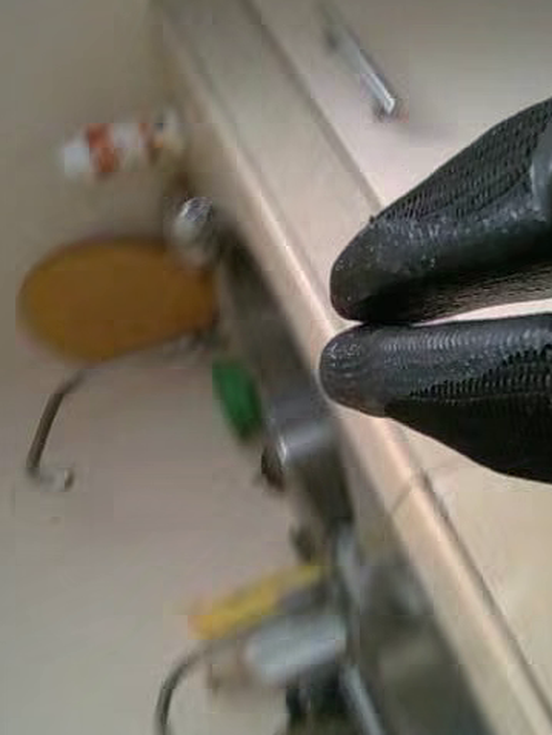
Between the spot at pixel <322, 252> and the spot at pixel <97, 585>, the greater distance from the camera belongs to the spot at pixel <97, 585>.
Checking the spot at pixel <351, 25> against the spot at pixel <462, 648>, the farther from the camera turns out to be the spot at pixel <351, 25>.
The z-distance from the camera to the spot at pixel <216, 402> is 104.6 cm.
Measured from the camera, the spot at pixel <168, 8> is 62.1 cm away.
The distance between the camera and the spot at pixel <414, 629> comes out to 73.7 cm.
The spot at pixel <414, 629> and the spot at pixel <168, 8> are 73.3 cm apart.
